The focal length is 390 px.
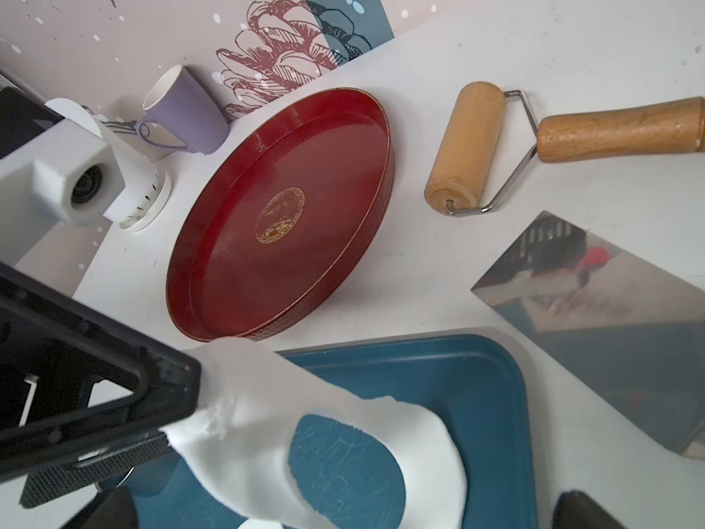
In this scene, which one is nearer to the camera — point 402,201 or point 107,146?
point 107,146

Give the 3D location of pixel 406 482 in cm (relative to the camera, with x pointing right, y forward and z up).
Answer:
(3.1, 21.6, -11.6)

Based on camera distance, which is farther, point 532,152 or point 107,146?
point 532,152

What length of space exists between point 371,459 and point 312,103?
39.4 cm

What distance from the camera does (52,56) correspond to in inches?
25.84

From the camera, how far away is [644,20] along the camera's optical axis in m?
0.30

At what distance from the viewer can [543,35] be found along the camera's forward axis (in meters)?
0.36

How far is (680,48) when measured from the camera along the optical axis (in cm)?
27.2

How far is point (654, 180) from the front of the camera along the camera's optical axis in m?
0.24

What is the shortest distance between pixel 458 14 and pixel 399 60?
7.8 centimetres

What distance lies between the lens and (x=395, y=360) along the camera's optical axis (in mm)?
267

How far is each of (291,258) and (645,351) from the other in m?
0.29

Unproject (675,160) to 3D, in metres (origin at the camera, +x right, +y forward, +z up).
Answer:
(0.196, 0.236, 0.058)

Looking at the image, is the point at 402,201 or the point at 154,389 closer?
the point at 154,389

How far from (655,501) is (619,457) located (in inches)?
0.78

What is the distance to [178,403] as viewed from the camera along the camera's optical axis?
4.23 inches

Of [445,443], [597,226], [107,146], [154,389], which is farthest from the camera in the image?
[597,226]

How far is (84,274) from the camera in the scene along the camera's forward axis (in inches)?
30.26

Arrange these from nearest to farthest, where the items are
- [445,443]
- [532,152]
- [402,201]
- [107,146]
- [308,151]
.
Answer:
[107,146], [445,443], [532,152], [402,201], [308,151]

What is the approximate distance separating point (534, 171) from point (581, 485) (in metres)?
0.20

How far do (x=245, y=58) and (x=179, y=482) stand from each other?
523 millimetres

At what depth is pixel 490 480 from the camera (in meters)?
0.20

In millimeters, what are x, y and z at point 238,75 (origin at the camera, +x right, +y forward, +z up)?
(-173, 615, 266)
